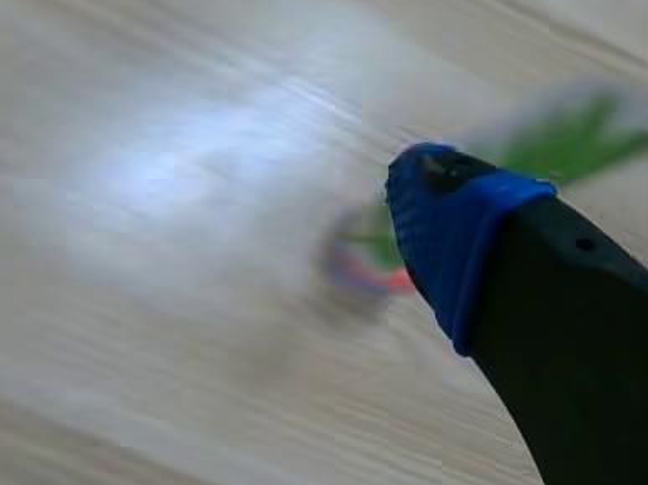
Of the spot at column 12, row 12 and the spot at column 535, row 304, the spot at column 535, row 304 is higher.
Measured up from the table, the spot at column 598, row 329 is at 22 centimeters.
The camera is 28 centimeters above the table.
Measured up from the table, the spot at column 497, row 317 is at 20 centimeters.
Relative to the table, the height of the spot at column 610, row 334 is 23 centimeters.
